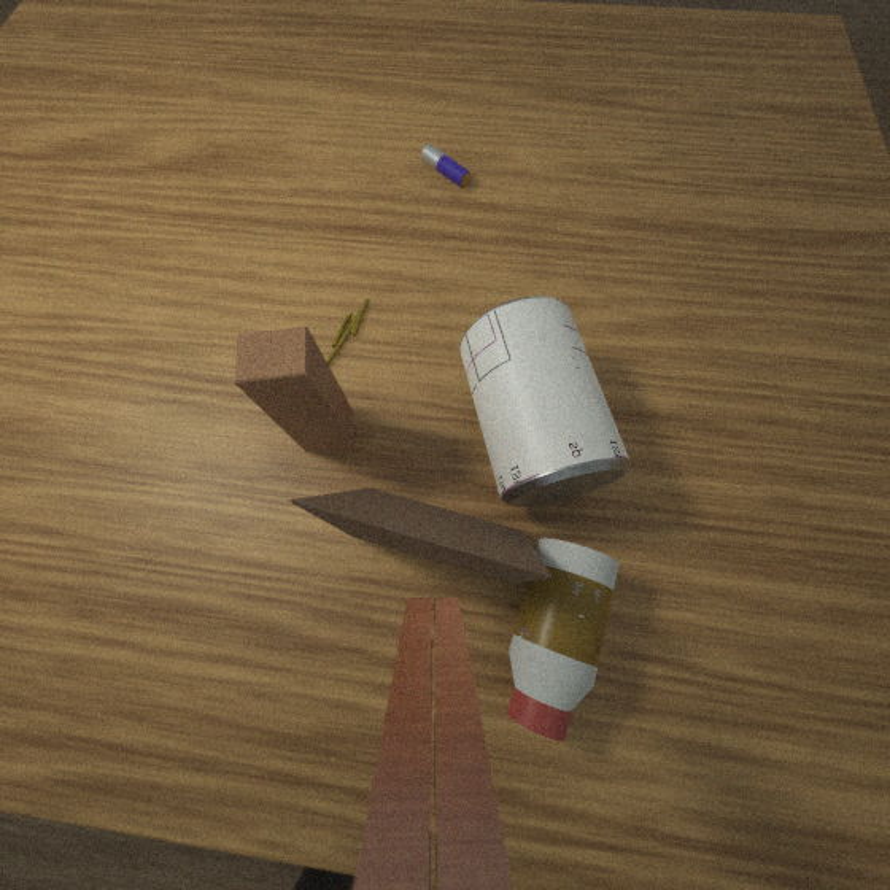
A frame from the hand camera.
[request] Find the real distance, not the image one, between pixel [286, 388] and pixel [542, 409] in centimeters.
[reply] 13 cm
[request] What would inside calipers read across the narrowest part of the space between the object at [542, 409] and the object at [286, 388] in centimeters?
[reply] 8 cm
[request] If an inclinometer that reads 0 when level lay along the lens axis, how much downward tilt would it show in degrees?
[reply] 70 deg
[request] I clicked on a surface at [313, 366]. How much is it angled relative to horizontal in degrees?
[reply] 89 deg
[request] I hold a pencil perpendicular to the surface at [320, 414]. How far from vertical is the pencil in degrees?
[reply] 90 deg
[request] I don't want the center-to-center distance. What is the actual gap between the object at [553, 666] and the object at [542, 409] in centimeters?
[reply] 2 cm
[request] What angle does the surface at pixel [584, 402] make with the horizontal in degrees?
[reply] 21 deg
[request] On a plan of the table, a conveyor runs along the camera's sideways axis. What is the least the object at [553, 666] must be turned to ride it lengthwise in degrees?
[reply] 70 deg
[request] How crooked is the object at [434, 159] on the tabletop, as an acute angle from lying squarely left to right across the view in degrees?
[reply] 46 deg
